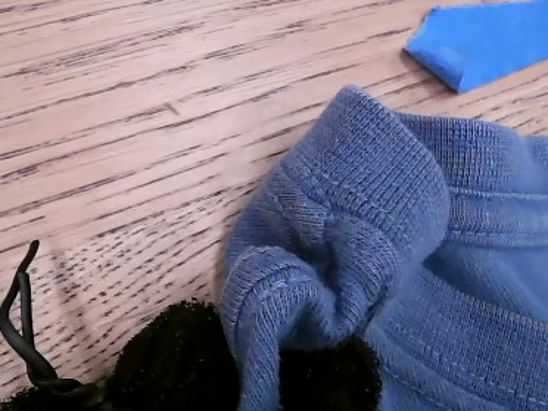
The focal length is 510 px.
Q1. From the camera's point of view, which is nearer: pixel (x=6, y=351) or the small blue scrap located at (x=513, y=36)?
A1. pixel (x=6, y=351)

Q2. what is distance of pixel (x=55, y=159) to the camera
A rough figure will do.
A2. 8 centimetres

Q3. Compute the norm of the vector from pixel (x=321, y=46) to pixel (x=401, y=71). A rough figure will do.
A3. 2 centimetres

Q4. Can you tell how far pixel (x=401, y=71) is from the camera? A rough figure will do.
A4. 10 centimetres

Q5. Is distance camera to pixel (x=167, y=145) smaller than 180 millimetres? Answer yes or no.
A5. yes

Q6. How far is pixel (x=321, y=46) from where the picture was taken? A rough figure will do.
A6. 10 centimetres

